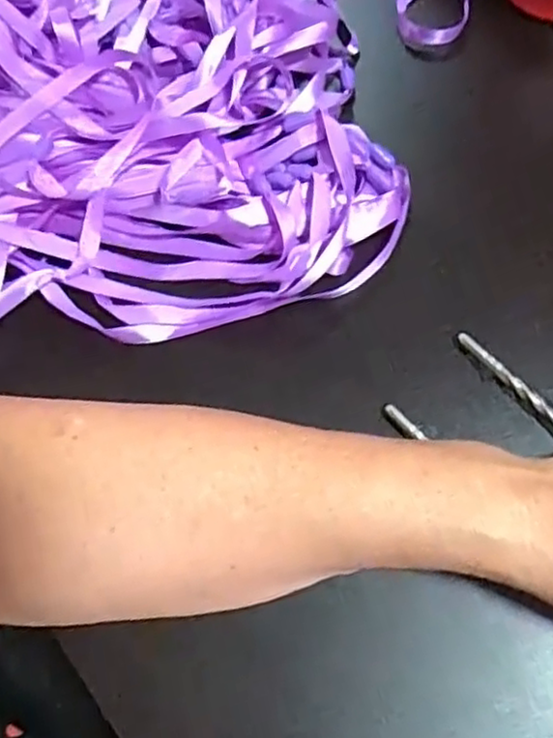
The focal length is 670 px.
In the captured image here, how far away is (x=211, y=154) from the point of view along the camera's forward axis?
1.164 ft

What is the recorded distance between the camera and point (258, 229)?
1.111 ft

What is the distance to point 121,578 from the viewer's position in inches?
10.10

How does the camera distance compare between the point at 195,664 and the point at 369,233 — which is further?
the point at 369,233

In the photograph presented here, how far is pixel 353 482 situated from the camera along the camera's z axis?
24.8 centimetres

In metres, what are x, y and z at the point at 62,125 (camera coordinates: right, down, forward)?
(-0.116, -0.132, 0.346)

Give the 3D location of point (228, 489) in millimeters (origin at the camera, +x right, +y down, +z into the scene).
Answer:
(-18, 42, 249)

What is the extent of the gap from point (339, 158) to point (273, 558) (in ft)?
0.665

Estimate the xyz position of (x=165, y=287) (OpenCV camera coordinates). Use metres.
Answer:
(-0.059, -0.044, 0.347)

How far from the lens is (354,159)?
34.1cm

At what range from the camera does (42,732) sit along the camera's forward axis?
38.1 cm

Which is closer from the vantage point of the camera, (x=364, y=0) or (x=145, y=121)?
(x=145, y=121)

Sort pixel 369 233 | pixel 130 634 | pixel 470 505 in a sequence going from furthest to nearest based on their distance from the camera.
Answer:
pixel 369 233 > pixel 130 634 > pixel 470 505

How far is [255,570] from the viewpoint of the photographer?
255mm

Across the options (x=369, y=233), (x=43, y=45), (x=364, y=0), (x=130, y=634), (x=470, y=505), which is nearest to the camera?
(x=470, y=505)

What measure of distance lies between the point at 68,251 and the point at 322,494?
19.0cm

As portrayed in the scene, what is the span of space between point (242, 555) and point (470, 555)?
79mm

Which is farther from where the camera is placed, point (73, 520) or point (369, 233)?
point (369, 233)

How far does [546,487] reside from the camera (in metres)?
0.251

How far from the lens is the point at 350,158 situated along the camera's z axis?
1.120ft

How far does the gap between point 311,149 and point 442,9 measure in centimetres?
16.0

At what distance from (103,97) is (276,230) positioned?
0.434ft

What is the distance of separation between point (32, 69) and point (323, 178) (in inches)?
7.10
